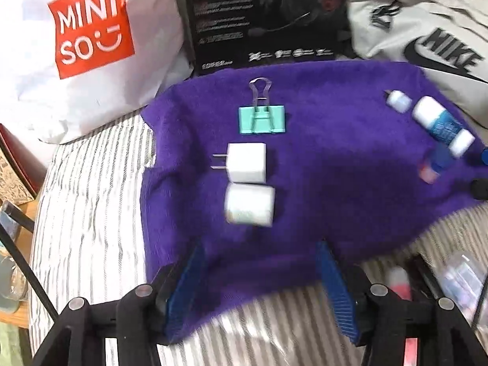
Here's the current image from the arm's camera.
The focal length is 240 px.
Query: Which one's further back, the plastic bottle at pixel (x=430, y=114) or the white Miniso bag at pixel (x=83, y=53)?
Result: The plastic bottle.
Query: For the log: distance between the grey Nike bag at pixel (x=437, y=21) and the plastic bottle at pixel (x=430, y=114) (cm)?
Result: Approximately 15.3 cm.
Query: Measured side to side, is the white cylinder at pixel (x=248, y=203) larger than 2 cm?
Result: Yes.
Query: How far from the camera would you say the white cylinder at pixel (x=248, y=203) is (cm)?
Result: Approximately 16.2 cm.
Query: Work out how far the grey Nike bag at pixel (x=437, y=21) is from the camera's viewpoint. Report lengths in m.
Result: Approximately 0.213 m.
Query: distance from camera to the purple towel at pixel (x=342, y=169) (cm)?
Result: Approximately 20.8 cm.
